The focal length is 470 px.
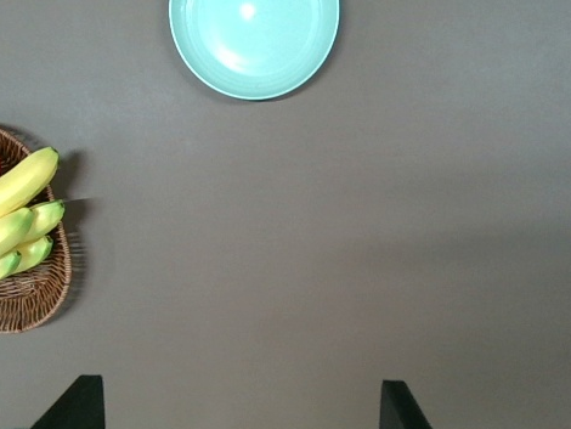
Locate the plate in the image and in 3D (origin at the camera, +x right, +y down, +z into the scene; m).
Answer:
(254, 12), at (-0.037, -0.242, 0.571)

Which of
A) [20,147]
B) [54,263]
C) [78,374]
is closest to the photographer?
[20,147]

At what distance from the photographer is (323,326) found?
0.645 metres

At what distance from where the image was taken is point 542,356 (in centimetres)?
65.6

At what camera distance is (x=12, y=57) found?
22.78 inches

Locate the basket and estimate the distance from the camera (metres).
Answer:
[3,303], 0.626 metres

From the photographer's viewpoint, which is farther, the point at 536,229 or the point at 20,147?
the point at 536,229

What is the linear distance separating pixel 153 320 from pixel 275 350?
6.83 inches

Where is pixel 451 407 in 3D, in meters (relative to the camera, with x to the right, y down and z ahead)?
(0.237, 0.276, 0.668)

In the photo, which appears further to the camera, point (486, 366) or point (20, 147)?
point (486, 366)

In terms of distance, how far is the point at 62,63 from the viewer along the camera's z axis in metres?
0.581

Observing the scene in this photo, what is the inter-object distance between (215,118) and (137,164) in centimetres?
11.7

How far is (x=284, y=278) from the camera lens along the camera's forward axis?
633 mm

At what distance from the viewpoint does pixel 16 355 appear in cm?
64.8

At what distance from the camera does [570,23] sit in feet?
1.912

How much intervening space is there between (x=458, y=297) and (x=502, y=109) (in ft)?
0.817

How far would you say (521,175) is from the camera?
2.011 feet

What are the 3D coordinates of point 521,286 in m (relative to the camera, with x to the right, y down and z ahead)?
(0.319, 0.097, 0.638)

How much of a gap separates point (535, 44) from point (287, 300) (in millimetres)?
447
